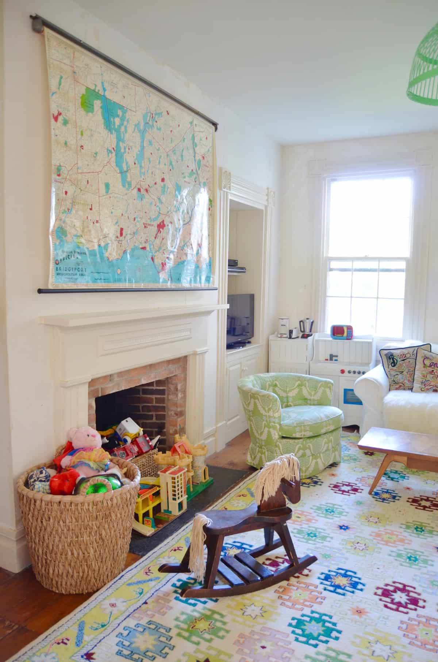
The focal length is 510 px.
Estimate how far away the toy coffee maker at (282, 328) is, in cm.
523.4
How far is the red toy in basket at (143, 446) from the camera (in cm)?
335.5
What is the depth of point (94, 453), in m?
2.482
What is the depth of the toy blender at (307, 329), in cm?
526.6
